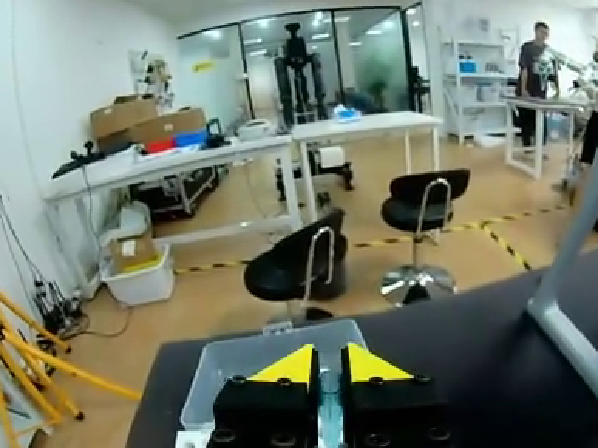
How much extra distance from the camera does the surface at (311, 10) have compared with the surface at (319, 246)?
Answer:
About 3.75 m
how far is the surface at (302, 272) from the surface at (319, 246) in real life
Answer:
About 0.10 m
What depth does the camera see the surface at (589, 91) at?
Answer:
About 1.74 m
